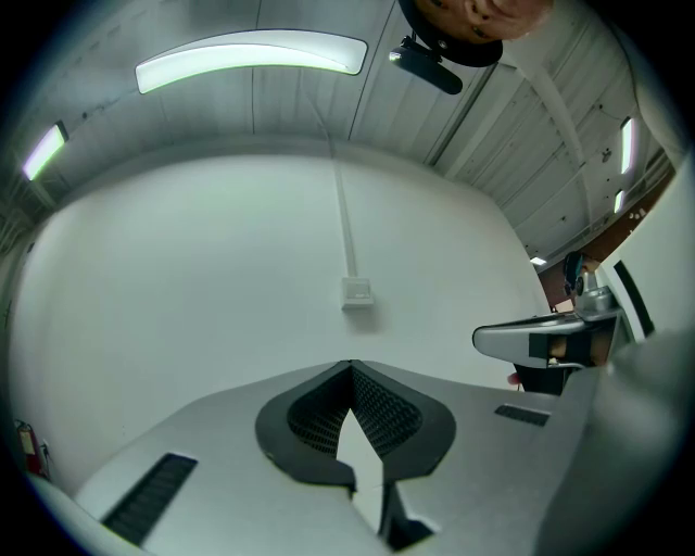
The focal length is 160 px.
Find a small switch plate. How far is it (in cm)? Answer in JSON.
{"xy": [355, 288], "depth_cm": 46.3}
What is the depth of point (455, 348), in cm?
51.2
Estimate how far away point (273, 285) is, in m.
0.45
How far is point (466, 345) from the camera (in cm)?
52.7
